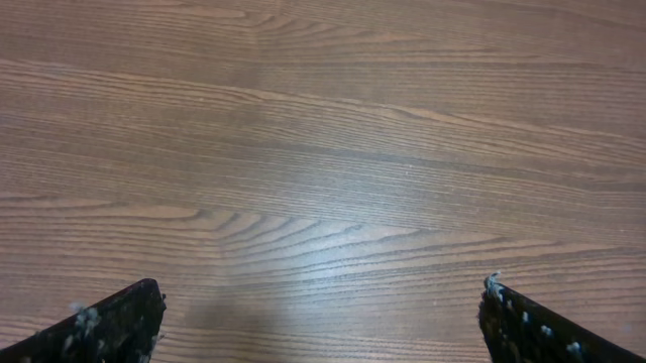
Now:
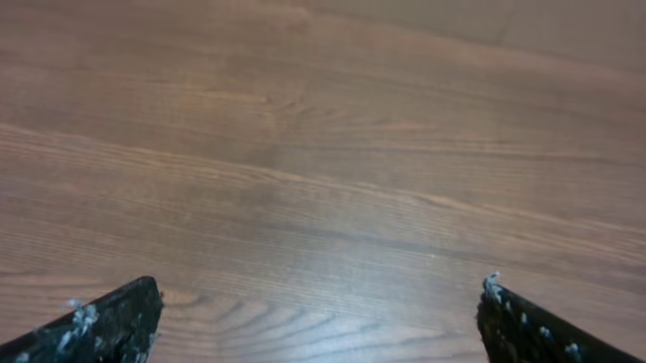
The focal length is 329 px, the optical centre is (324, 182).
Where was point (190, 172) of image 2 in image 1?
[175, 96]
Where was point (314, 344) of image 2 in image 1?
[303, 244]
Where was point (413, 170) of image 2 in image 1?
[395, 84]
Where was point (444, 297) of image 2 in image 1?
[419, 201]
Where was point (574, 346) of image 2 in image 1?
on the gripper
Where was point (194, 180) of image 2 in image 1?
[180, 104]
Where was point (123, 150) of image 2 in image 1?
[105, 77]
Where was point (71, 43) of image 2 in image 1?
out of view
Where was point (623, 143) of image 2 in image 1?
[611, 46]
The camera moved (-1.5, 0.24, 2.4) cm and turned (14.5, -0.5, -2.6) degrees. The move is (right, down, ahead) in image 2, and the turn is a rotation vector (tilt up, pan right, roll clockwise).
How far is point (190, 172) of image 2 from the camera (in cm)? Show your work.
In image 1: (175, 96)
Lens distortion: small
Without the rotation = (175, 96) rotated by (-14.5, 0.5, 2.6) degrees = (186, 175)
Disparity in x = 186 − 190 = -4 px, too small to triangulate
Depth ≈ 39.6 cm
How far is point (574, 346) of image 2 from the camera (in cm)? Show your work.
In image 1: it moves with the camera, so can't triangulate
Depth ≈ 6.1 cm
